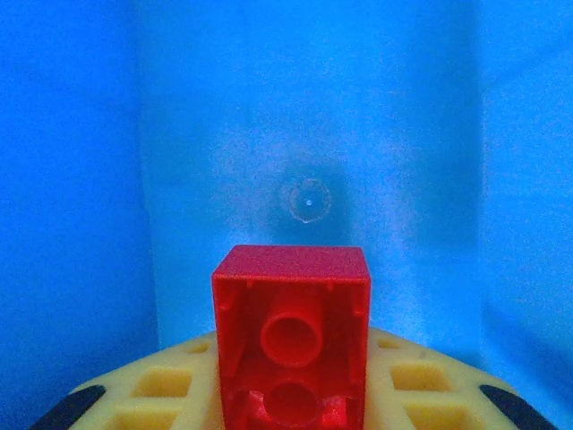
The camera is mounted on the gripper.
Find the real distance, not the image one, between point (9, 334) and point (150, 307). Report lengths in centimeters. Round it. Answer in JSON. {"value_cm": 6}
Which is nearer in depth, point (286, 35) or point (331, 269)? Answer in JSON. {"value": "point (331, 269)"}
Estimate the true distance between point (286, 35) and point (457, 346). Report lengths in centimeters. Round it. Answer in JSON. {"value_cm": 13}
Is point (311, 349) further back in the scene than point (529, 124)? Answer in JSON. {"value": false}
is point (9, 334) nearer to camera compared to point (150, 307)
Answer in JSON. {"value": true}
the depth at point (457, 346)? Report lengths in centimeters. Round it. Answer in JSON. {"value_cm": 13}
